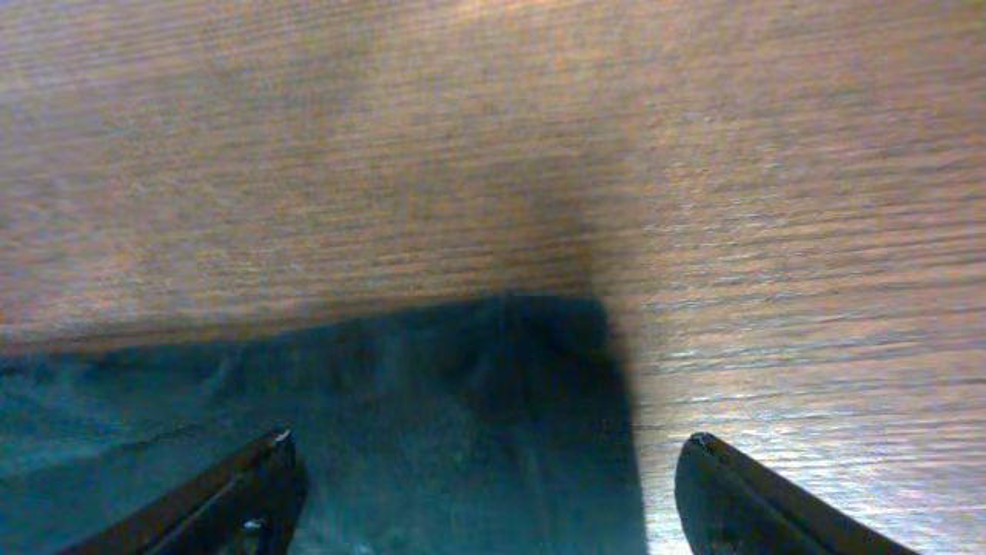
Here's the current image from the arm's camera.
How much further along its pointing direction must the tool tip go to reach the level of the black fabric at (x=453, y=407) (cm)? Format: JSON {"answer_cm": 2.6}
